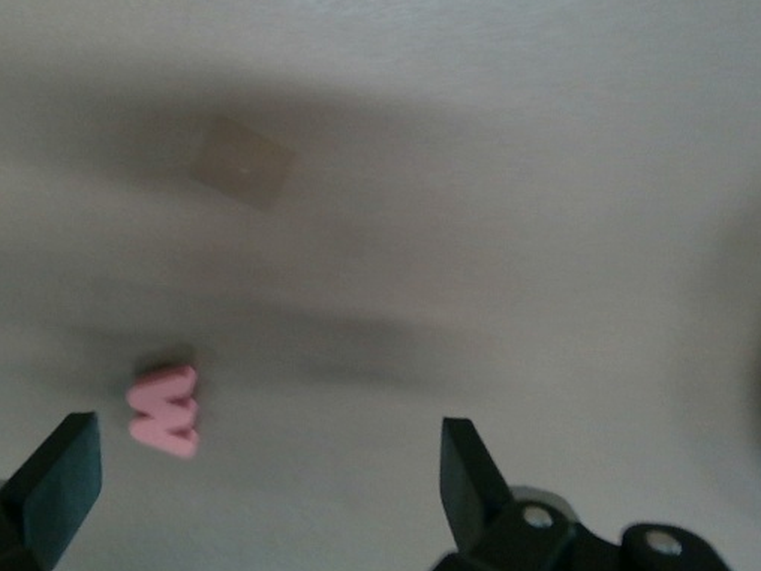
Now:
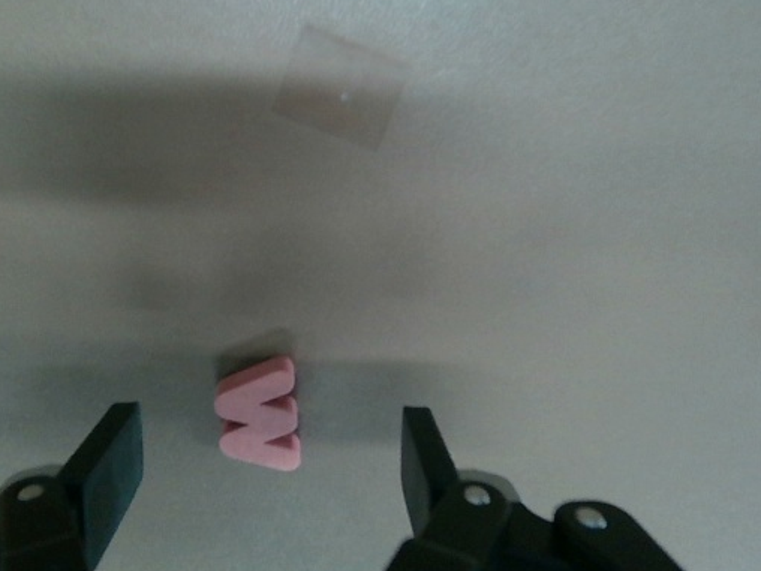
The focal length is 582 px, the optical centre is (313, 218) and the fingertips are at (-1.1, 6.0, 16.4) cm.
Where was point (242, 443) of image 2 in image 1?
[148, 431]
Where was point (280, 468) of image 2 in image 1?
[180, 454]
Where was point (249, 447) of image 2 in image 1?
[154, 435]
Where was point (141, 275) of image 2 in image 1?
[84, 281]
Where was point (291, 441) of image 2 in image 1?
[189, 434]
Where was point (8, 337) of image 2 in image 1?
out of view
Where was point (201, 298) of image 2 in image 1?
[129, 307]
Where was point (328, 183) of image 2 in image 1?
[229, 233]
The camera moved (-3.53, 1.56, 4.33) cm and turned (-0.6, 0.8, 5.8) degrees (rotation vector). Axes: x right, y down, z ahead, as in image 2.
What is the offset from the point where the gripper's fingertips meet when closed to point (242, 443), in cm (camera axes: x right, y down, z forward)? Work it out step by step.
Same point in image 1: (148, 431)
Lens distortion: small
Without the rotation = (148, 431) rotated by (0.6, -0.8, -5.8) degrees = (162, 441)
Disparity in x = 162 − 242 = -80 px
Pixels from centre = 162 − 313 = -151 px
Depth = (focal length × move right − pixels from centre × move ahead) / disparity = (582 × (-3.53) − (-151) × 4.33) / (-80) = (-2054.46 − (-653.83)) / (-80) = -1400.63 / (-80) = 17.5 cm
Right of the camera = (x − centre x) × depth / focal length = (242 − 313) × 17.5 / 582 = -2.1 cm
Down from the camera = (y − centre y) × depth / focal length = (443 − 218) × 17.5 / 582 = 6.8 cm
From the fingertips = (right, down, depth) − fingertips = (-2.1, 6.8, 17.5) − (-1.1, 6.0, 16.4) = (-1.0, 0.8, 1.1) cm
If I closed now, would that point be between the fingertips? maybe
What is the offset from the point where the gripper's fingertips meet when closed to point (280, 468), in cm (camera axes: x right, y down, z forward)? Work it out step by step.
Same point in image 1: (180, 454)
Lens distortion: small
Without the rotation = (180, 454) rotated by (0.6, -0.8, -5.8) degrees = (196, 460)
Disparity in x = 196 − 280 = -84 px
Pixels from centre = 196 − 313 = -117 px
Depth = (focal length × move right − pixels from centre × move ahead) / disparity = (582 × (-3.53) − (-117) × 4.33) / (-84) = (-2054.46 − (-506.61)) / (-84) = -1547.85 / (-84) = 18.4 cm
Right of the camera = (x − centre x) × depth / focal length = (280 − 313) × 18.4 / 582 = -1.0 cm
Down from the camera = (y − centre y) × depth / focal length = (468 − 218) × 18.4 / 582 = 7.9 cm
From the fingertips = (right, down, depth) − fingertips = (-1.0, 7.9, 18.4) − (-1.1, 6.0, 16.4) = (0.1, 1.9, 2.0) cm
If I closed now, would that point be between the fingertips? no
